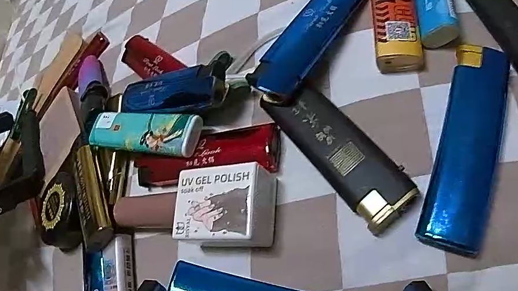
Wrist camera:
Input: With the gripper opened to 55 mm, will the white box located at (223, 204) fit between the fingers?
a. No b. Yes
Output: b
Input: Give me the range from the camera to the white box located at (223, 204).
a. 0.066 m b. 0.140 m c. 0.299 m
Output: b
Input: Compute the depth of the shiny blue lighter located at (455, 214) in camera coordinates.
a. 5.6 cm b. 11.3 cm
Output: b
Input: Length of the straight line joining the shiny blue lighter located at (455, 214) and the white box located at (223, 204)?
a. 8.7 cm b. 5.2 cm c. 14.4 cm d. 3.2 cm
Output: a
